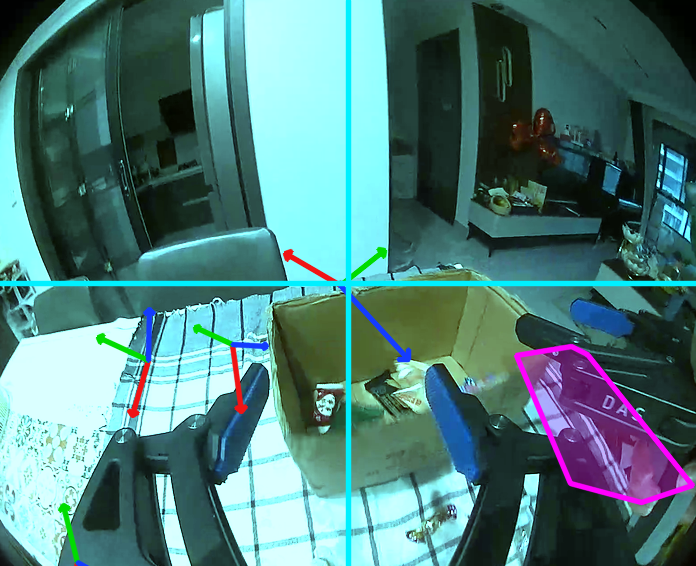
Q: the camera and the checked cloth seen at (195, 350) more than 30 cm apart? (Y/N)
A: Y
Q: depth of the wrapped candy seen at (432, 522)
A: approximately 17.9 cm
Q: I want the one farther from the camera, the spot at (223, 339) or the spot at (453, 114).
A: the spot at (453, 114)
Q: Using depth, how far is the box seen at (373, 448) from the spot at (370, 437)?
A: approximately 2.1 cm
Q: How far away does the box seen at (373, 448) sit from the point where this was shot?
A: approximately 16.5 cm
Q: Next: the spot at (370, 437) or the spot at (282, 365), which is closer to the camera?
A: the spot at (370, 437)
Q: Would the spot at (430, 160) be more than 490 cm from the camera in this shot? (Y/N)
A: N
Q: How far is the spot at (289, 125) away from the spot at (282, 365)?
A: approximately 109.9 cm
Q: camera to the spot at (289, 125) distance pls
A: approximately 101.2 cm
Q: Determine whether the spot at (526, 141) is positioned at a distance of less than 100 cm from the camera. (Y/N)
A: N
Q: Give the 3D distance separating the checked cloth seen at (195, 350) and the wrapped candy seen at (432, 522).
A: approximately 43.2 cm
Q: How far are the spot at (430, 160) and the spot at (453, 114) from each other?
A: approximately 73.0 cm
